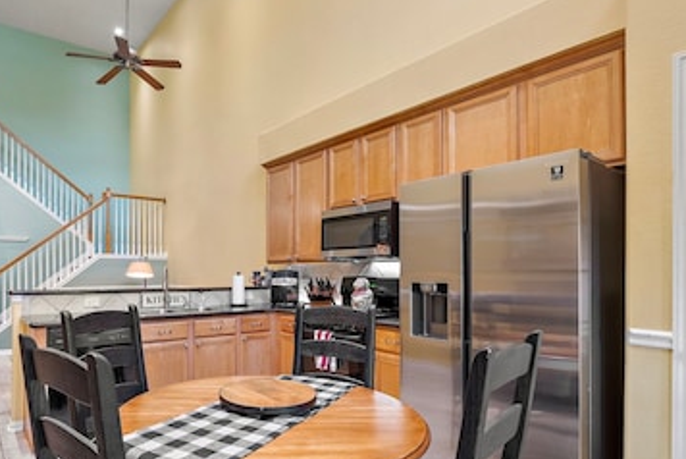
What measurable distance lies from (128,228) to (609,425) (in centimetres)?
659

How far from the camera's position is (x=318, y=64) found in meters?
4.59

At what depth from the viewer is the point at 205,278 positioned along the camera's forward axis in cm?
591

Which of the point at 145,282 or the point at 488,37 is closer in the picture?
the point at 488,37

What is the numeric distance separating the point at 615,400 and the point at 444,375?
0.76 metres

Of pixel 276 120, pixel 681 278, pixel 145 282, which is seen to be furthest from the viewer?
pixel 145 282

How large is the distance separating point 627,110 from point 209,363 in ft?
10.2

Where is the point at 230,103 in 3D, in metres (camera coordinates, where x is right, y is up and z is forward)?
(-1.44, 1.53, 5.69)

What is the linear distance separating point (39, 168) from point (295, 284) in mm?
5302

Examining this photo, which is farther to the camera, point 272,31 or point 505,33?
point 272,31

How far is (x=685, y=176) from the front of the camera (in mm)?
2117

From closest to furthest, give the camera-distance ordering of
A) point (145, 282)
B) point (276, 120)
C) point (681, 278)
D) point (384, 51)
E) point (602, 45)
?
point (681, 278) < point (602, 45) < point (384, 51) < point (276, 120) < point (145, 282)

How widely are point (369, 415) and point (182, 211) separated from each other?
5725 mm

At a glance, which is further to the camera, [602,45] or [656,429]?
[602,45]

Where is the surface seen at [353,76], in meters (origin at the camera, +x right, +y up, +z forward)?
(0.03, 1.31, 4.25)

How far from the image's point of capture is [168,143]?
7.06m

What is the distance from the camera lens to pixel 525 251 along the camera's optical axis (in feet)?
7.82

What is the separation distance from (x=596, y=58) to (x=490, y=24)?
2.76 feet

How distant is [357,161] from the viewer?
154 inches

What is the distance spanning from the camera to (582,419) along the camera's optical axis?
86.3 inches

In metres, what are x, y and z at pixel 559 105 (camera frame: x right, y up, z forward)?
(1.11, 0.65, 2.83)

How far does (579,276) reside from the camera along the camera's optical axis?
7.30 ft

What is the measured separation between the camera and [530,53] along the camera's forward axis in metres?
2.90
